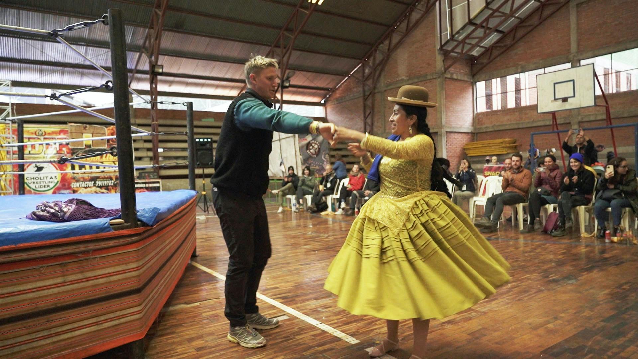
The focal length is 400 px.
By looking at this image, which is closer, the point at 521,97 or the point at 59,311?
the point at 59,311

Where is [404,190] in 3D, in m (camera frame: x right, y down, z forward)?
(0.41, 0.05, 1.93)

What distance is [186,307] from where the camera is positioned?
2822mm

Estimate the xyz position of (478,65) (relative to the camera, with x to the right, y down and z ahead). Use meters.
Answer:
(5.86, -4.20, 14.90)

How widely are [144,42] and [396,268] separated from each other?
1278 centimetres

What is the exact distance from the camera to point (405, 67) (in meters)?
15.4

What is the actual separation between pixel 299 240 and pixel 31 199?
10.4ft

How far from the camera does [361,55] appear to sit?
16.5 meters

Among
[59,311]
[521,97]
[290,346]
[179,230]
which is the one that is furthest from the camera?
[521,97]

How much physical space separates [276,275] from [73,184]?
10.7 metres

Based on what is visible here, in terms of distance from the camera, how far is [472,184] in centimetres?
743

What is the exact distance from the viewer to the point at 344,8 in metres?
13.6

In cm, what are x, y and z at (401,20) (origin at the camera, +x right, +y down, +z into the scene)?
(311, -597, 1517)

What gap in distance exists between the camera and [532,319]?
8.07 ft

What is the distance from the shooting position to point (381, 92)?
16359 mm

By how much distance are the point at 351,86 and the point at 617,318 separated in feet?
52.3

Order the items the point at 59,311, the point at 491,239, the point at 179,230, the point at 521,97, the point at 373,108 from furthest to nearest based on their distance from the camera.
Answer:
the point at 373,108 → the point at 521,97 → the point at 491,239 → the point at 179,230 → the point at 59,311

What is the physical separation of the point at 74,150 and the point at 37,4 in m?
3.81

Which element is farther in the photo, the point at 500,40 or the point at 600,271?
the point at 500,40

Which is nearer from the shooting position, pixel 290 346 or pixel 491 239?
pixel 290 346

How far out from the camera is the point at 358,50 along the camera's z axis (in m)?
16.1

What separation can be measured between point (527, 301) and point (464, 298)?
1.44m

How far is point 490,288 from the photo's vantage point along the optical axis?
5.69ft
